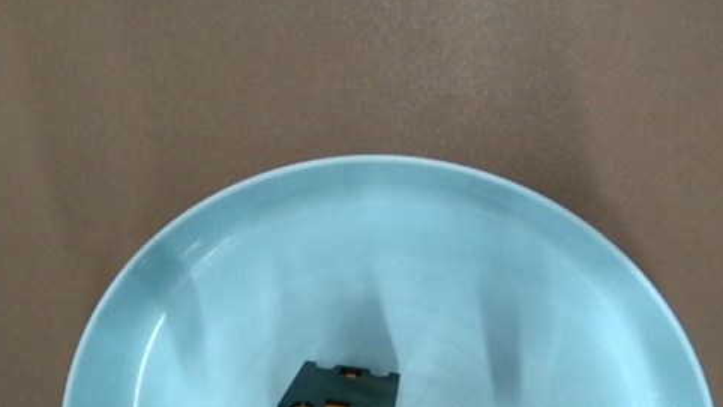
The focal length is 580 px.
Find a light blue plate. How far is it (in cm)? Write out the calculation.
Pixel: (536, 350)
Edge pixels: (66, 392), (707, 392)
Apparent size = 707 − 66 = 641 px
True size ≈ 17.5 cm
Depth = focal length × true size / apparent size = 580 × 17.5 / 641 = 15.8 cm
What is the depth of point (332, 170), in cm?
15.4
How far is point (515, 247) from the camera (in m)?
0.162
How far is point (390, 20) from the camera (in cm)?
15.9
